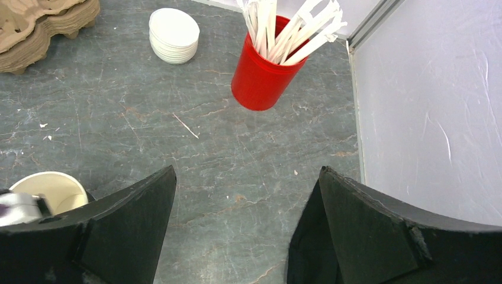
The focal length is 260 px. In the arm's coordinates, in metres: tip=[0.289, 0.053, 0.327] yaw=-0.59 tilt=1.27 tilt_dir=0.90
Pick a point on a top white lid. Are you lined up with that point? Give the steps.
Top white lid: at (173, 26)
Where the gripper would land if it went straight down: (205, 218)
Gap right in the picture ≈ -0.086 m
Gap up in the picture ≈ 0.341 m
Picture right, in the arm's axes = (cos(yaw), sin(yaw)) = (cos(-0.59), sin(-0.59)) = (0.831, -0.556)
Picture up, in the arm's axes = (-sin(yaw), cos(yaw)) = (0.556, 0.831)
Move = gap right * picture right + gap up * picture up = -0.086 * (0.831, -0.556) + 0.341 * (0.556, 0.831) = (0.118, 0.331) m
New position = tip + move = (0.289, 0.053) + (0.118, 0.331) = (0.407, 0.384) m
Distance to move = sqrt(0.118^2 + 0.331^2) = 0.351 m
Lined up (within 0.02 m)? 0.351 >= 0.02, so no
